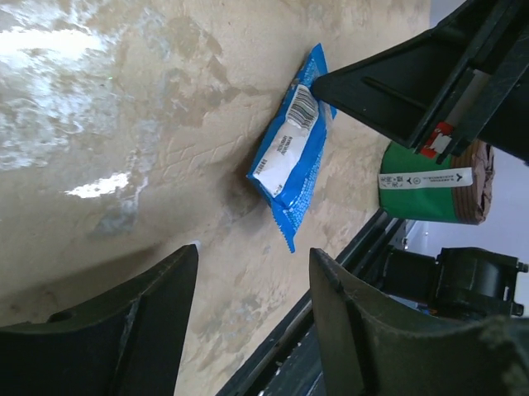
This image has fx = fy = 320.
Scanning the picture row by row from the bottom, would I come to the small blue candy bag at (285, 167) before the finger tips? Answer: No.
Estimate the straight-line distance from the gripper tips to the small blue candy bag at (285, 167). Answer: Something like 62 mm.
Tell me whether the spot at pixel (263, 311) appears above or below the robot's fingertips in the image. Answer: In the image, the spot at pixel (263, 311) is below the robot's fingertips.
